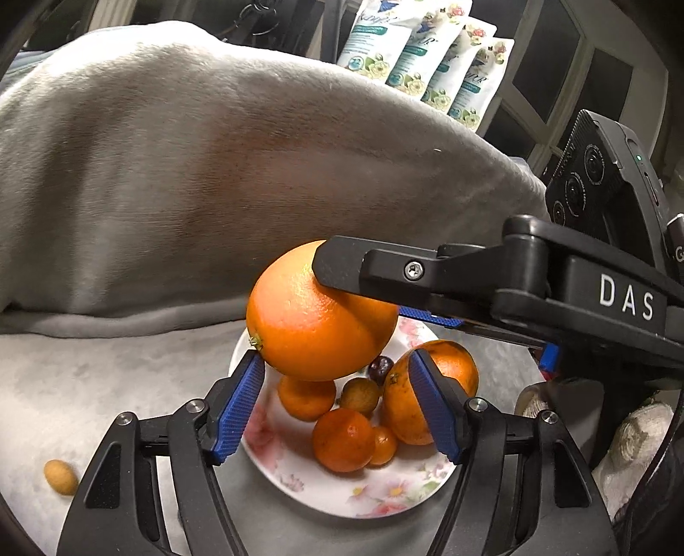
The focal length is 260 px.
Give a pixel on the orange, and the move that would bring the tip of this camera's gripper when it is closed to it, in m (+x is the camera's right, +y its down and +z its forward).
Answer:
(316, 321), offset (-0.007, -0.021, -0.035)

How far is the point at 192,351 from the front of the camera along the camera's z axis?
0.169 m

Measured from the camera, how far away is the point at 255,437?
0.123 meters

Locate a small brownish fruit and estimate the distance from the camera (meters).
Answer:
(359, 395), 0.162 meters

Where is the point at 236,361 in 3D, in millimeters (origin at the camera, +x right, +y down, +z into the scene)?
(-62, 48, 149)

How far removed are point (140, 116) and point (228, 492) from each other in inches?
8.27

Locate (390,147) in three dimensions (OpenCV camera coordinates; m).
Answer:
(0.034, -0.088, 0.151)

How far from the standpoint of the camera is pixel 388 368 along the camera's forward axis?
191 millimetres

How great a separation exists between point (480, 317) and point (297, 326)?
6.3cm

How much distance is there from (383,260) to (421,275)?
0.012 metres

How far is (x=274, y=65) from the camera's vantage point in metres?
0.093

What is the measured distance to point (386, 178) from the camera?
167 mm

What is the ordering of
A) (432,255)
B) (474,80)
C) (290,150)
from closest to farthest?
(432,255), (290,150), (474,80)

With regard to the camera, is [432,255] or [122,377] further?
[122,377]

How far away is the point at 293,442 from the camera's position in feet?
0.456

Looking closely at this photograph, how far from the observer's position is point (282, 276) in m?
0.104

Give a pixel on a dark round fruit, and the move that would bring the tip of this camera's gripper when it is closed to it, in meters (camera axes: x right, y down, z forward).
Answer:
(380,366), offset (0.033, 0.028, 0.062)

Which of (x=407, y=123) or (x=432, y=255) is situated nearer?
(x=432, y=255)

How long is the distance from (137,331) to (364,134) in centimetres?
21.7

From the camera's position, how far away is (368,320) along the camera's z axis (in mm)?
100

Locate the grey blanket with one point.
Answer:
(86, 406)
